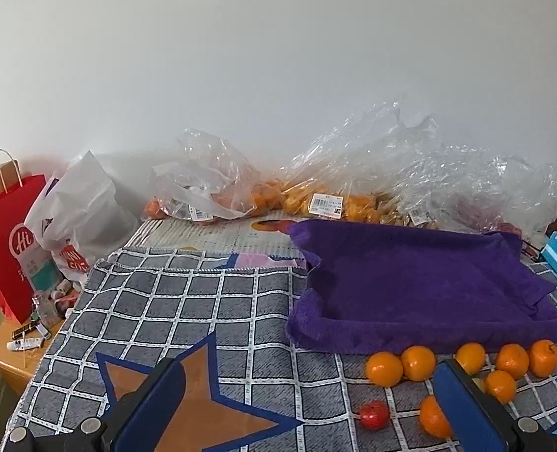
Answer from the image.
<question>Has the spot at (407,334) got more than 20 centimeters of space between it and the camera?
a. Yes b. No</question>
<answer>a. Yes</answer>
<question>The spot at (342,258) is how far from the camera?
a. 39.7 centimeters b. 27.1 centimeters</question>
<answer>a. 39.7 centimeters</answer>
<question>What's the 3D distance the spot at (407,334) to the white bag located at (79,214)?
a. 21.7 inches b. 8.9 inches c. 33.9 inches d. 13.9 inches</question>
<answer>a. 21.7 inches</answer>
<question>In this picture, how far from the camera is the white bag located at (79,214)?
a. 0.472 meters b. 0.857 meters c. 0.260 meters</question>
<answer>a. 0.472 meters</answer>
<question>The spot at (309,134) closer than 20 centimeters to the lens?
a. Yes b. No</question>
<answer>b. No</answer>
